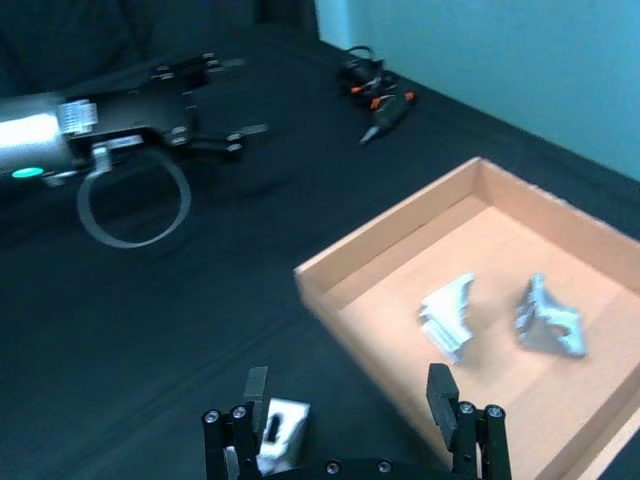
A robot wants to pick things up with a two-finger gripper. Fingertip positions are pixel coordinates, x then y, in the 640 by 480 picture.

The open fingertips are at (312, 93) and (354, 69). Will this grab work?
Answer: No

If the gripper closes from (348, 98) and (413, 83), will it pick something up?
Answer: Yes

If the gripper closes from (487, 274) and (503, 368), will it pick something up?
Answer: No

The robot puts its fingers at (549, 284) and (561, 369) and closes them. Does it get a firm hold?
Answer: Yes

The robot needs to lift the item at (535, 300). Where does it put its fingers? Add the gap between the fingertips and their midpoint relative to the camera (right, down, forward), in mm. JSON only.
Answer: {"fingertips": [[525, 277], [535, 371]], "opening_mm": 75, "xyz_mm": [145, 55, 270]}

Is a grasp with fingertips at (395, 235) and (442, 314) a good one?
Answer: No

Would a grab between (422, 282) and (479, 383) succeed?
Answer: Yes

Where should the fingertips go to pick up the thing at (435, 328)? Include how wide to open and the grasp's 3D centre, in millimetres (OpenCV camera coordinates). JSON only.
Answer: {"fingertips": [[407, 306], [477, 331]], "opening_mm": 51, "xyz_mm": [88, 56, 284]}

